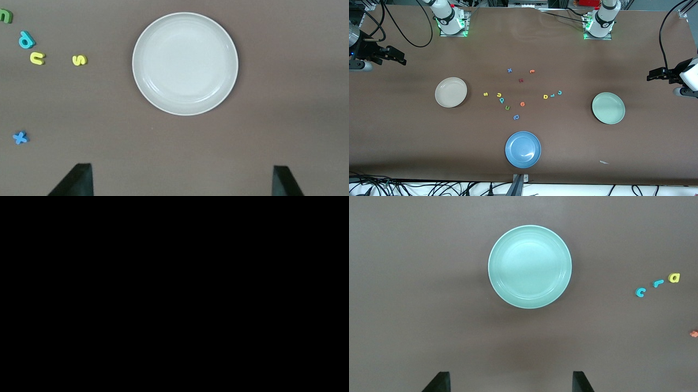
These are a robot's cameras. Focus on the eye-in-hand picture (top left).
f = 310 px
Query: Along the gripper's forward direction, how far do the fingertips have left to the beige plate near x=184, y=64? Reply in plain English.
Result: The fingertips would come level with the beige plate near x=184, y=64 after a forward move of 0.433 meters.
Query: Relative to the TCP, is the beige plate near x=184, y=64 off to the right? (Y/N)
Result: N
